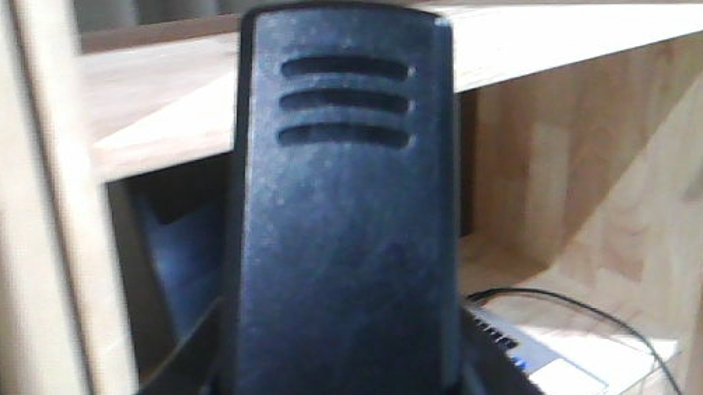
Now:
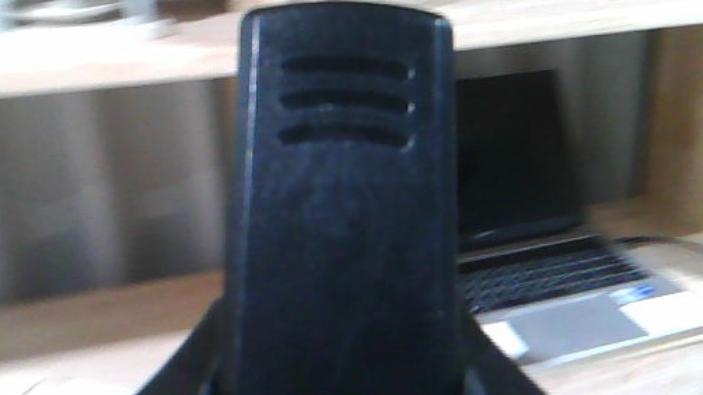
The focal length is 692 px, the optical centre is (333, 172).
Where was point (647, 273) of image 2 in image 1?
[515, 339]
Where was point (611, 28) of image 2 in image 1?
[485, 80]
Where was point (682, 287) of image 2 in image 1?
[552, 353]
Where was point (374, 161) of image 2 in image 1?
moved
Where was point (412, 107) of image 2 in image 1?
moved
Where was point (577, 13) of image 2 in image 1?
hidden
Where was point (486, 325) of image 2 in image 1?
out of view
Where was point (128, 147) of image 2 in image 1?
out of view
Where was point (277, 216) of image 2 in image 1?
moved
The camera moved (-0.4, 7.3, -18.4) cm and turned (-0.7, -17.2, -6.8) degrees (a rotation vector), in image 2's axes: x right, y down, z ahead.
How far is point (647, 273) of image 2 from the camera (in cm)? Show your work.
In image 1: (515, 339)
Lens distortion: small
Corrected for the turn = (515, 339) rotated by (0.7, 17.2, 6.8) degrees = (738, 388)
Shift in y = 388 - 273 = 115 px
Pixels from centre = 388 - 172 = 216 px
Depth = (focal length * move down - pixels from centre * move ahead) / shift = (692 * 7.3 - 216 * (-18.4)) / 115 = (5051.6 - (-3974.4)) / 115 = 9026 / 115 = 78.5 cm
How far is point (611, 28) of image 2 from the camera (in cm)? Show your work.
In image 1: (485, 80)
Lens distortion: small
Corrected for the turn = (485, 80) rotated by (0.7, 17.2, 6.8) degrees = (738, 94)
Shift in x = 738 - 611 = 127 px
Pixels from centre = 738 - 333 = 405 px
Depth = (focal length * move right - pixels from centre * move ahead) / shift = (692 * (-0.4) - 405 * (-18.4)) / 127 = (-276.8 - (-7452)) / 127 = 7175.2 / 127 = 56.5 cm
